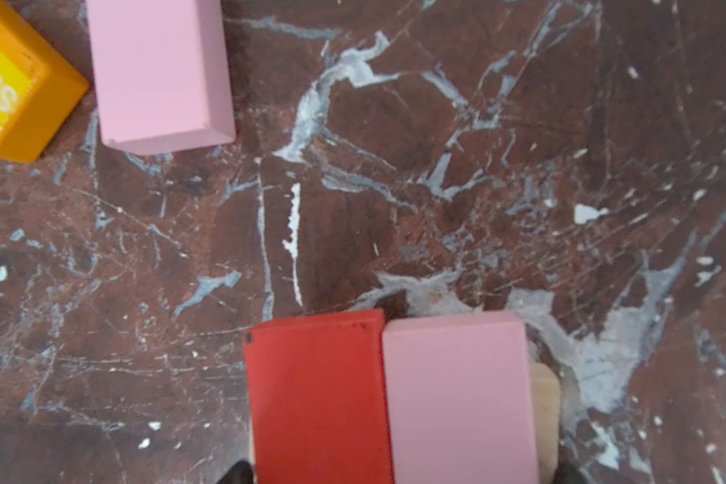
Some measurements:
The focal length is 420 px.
Q: Which direction, left or right, in the image should the pink block at [460, 448] be carried to place it onto the red block at [321, 448]?
A: Left.
Q: A cursor meant for the red block at [321, 448] was placed on the pink block at [460, 448] by mistake. Which direction, as seen in this photo, corrects it: left or right?
A: Left.
